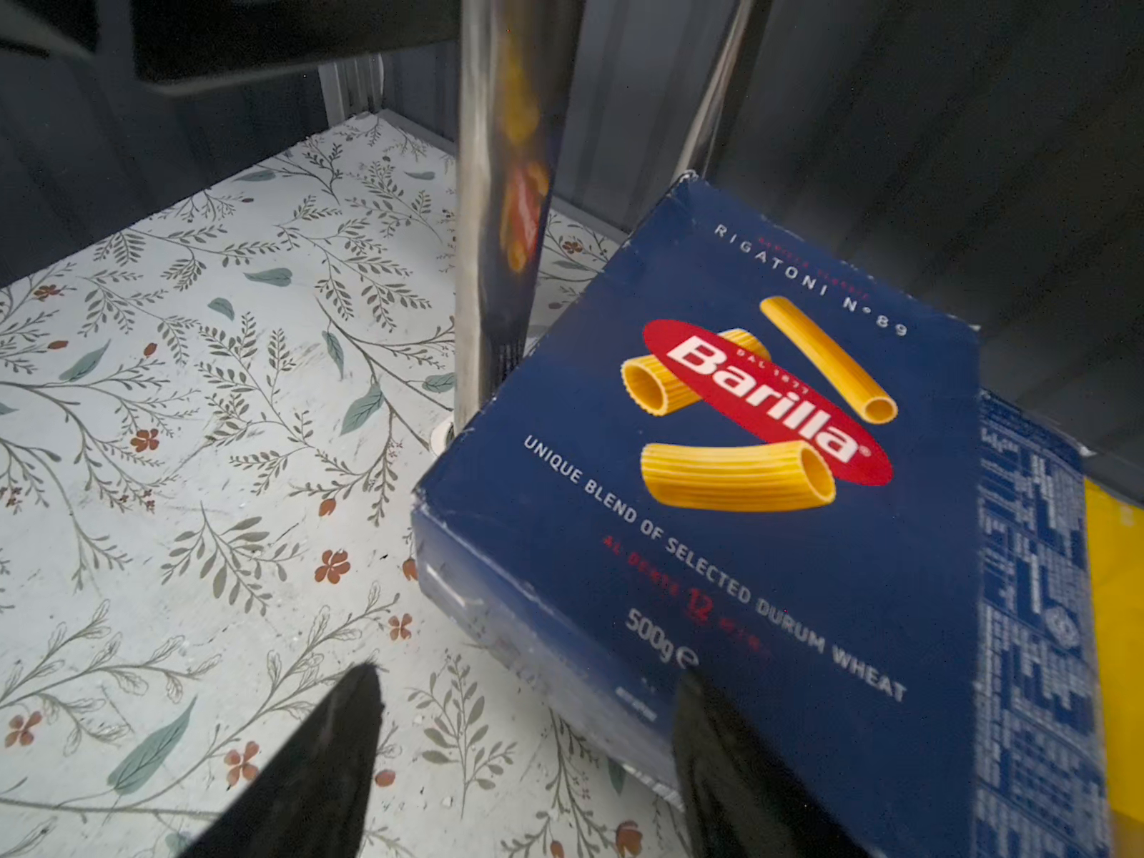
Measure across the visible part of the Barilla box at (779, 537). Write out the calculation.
True size ≈ 15.2 cm
Endpoints: (502, 386), (977, 646)
Apparent size = √((977 - 502)² + (646 - 386)²) = 542 px
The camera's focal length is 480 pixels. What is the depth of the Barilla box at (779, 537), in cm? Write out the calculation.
Distance = focal length · true size / apparent size = 480 · 15.2 / 542 = 13.5 cm
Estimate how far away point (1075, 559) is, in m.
0.16
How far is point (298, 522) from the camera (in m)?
0.25
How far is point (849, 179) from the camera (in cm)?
33.7
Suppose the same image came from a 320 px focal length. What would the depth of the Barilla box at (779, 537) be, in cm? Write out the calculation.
Distance = focal length · true size / apparent size = 320 · 15.2 / 542 = 9.0 cm
